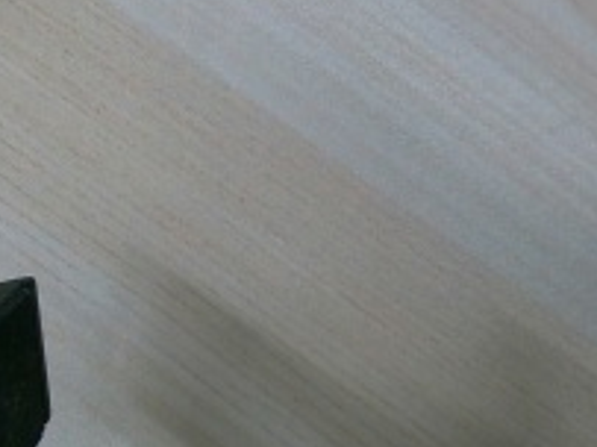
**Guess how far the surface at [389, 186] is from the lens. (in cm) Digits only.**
12.2

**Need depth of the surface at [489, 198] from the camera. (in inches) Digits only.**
4.8

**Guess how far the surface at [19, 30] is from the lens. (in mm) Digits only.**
128

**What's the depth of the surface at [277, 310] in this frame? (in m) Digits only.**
0.119

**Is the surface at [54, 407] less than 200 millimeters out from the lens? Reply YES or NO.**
YES

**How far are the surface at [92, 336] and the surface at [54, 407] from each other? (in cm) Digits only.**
1.5

